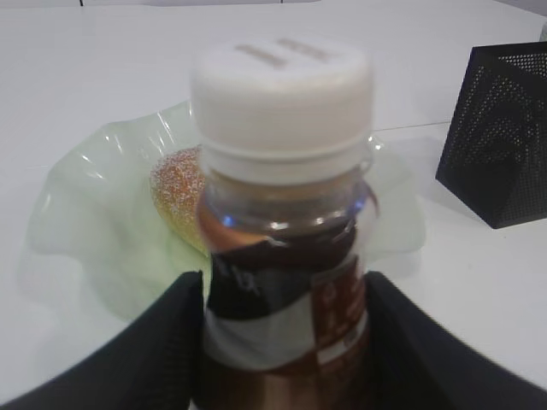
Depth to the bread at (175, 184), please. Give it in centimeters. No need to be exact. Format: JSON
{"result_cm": 24}
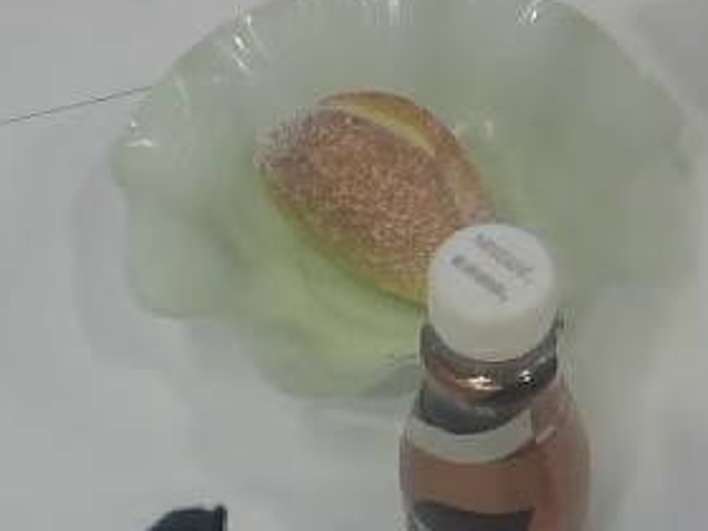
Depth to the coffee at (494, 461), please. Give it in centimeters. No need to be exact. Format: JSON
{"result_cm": 33}
